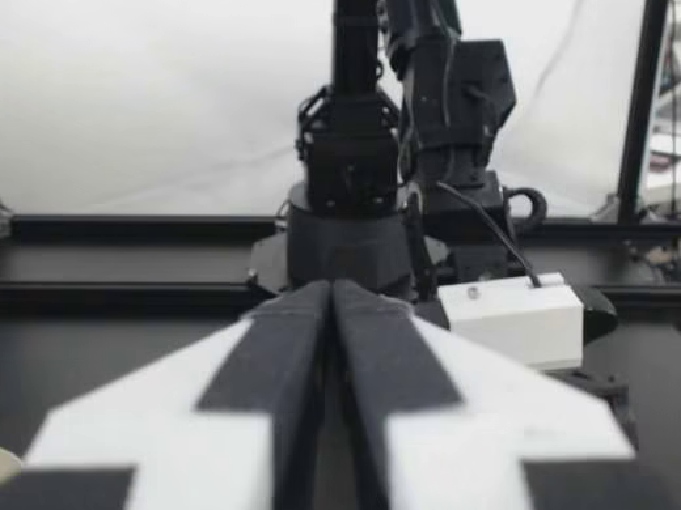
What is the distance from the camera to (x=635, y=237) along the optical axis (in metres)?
0.874

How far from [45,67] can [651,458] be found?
2.144 ft

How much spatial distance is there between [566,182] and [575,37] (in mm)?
155

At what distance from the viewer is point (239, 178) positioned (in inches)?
35.84

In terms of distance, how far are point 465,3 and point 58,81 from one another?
1.351ft

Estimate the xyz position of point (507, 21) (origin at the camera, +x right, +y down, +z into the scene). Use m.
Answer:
(0.167, -0.234, 0.836)

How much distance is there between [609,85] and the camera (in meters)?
0.865

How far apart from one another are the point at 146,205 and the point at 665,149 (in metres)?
0.680

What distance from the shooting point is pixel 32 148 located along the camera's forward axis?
33.64 inches

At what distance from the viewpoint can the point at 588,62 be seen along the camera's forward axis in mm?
855

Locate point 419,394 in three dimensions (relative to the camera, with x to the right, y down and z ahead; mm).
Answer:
(7, 12, 73)

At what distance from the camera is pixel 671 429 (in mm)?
585

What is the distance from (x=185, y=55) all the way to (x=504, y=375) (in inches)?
31.97

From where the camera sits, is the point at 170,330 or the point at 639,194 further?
the point at 639,194

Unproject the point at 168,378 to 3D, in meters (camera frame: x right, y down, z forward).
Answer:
(-0.016, 0.011, 0.076)

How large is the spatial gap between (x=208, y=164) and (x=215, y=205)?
0.049 m

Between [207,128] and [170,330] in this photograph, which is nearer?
[170,330]

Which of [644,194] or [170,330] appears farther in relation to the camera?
[644,194]

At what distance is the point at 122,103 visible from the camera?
0.855m

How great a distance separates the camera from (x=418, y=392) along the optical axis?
0.240 feet

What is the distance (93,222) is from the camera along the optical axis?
83.5 cm
